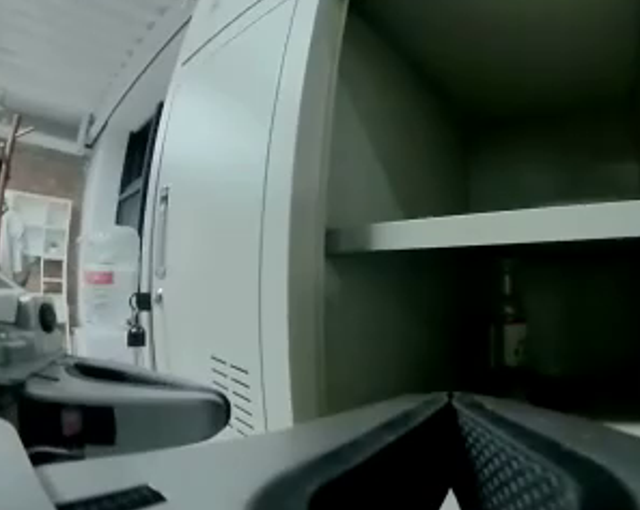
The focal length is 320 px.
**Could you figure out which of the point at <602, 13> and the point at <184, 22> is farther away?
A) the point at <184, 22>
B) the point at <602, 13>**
A

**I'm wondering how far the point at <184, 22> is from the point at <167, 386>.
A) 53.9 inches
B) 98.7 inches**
B

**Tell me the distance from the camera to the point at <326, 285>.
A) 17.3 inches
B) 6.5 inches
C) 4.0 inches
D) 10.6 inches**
D

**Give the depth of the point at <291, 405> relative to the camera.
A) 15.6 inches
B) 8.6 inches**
B

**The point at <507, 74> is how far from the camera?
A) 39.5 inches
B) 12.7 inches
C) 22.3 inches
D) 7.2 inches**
B

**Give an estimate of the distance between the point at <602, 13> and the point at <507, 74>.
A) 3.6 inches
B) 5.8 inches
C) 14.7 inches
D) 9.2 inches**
B

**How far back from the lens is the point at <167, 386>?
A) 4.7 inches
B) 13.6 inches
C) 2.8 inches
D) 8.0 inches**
D

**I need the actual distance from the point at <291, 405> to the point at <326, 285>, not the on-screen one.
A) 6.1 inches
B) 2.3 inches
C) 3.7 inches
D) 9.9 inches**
C

